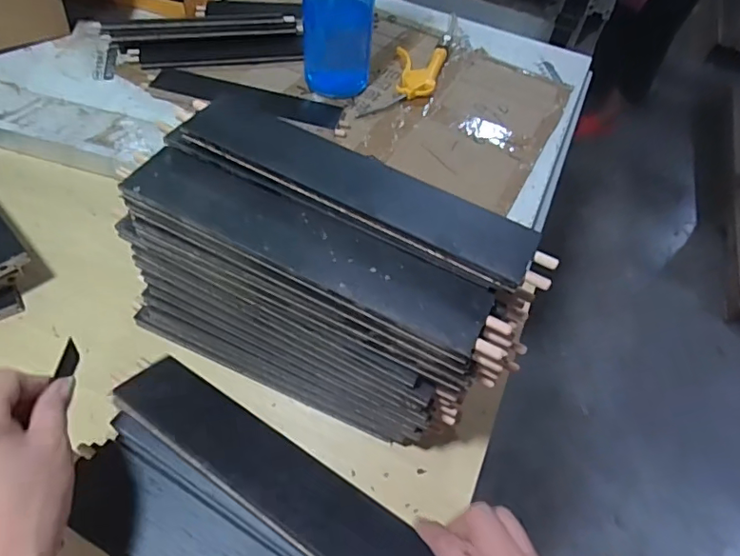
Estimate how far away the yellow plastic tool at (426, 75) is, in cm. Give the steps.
Opposite edges: (406, 50), (407, 99)
Real span across the view ≈ 7.9 cm
Span in pixels = √((407 - 406)² + (99 - 50)²) = 49 px
Focal length ≈ 530 px
Depth = focal length · real span / span in pixels = 530 · 7.9 / 49 = 85.4 cm
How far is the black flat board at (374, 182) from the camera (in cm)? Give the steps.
Opposite edges: (193, 115), (528, 266)
Real span across the view ≈ 28.2 cm
Span in pixels = √((528 - 193)² + (266 - 115)²) = 367 px
Depth = focal length · real span / span in pixels = 530 · 28.2 / 367 = 40.7 cm
